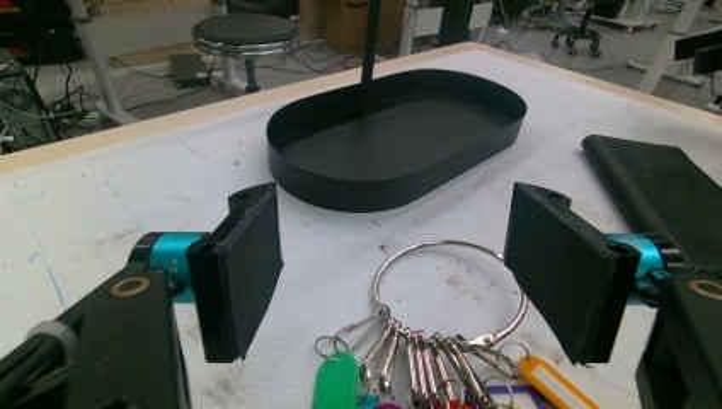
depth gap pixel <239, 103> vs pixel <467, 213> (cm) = 16
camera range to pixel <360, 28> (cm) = 246
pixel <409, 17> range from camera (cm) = 209
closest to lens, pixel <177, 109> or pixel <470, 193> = pixel <470, 193>
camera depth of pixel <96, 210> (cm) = 27
